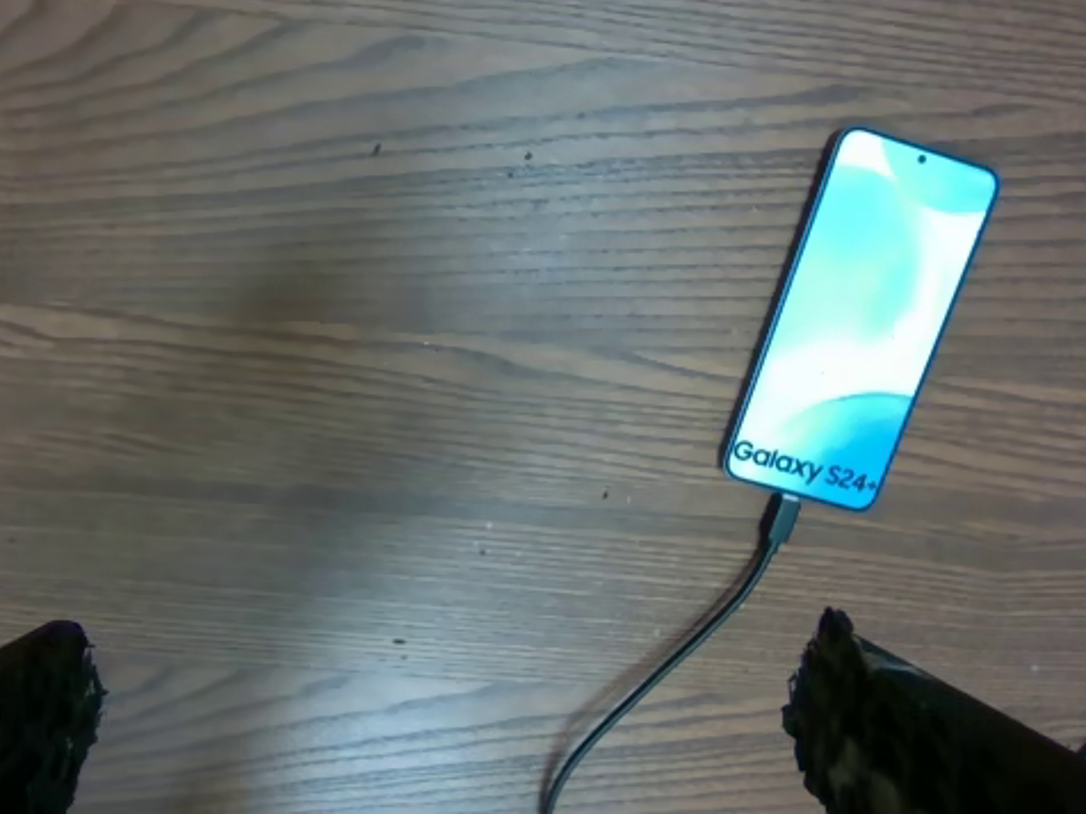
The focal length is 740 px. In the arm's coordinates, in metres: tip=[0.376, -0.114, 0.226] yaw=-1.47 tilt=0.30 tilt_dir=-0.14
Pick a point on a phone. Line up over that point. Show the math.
Phone: pixel (865, 313)
Going straight down, the gripper lands at: (417, 392)
Gap right in the image ≈ 0.194 m
Gap up in the image ≈ 0.036 m
Image right, in the arm's axes = (cos(yaw), sin(yaw)) = (cos(-1.47), sin(-1.47)) = (0.101, -0.995)
Image up, in the arm's axes = (-sin(yaw), cos(yaw)) = (0.995, 0.101)
Move = gap right · image right + gap up · image up = 0.194 · (0.101, -0.995) + 0.036 · (0.995, 0.101) = (0.055, -0.189) m
New position = tip + move = (0.376, -0.114) + (0.055, -0.189) = (0.431, -0.303) m
Distance to move = √(0.055² + (-0.189)²) = 0.197 m
Lined up before the move (within 0.02 m)? 0.197 ≥ 0.02, so no
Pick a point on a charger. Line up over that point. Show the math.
Charger: pixel (781, 523)
Going straight down, the gripper lands at: (417, 392)
Gap right in the image ≈ 0.166 m
Gap up in the image ≈ -0.060 m
Image right, in the arm's axes = (cos(yaw), sin(yaw)) = (cos(-1.47), sin(-1.47)) = (0.101, -0.995)
Image up, in the arm's axes = (-sin(yaw), cos(yaw)) = (0.995, 0.101)
Move = gap right · image right + gap up · image up = 0.166 · (0.101, -0.995) + (-0.060) · (0.995, 0.101) = (-0.043, -0.171) m
New position = tip + move = (0.376, -0.114) + (-0.043, -0.171) = (0.333, -0.285) m
Distance to move = √((-0.043)² + (-0.171)²) = 0.176 m
Lined up before the move (within 0.02 m)? 0.176 ≥ 0.02, so no
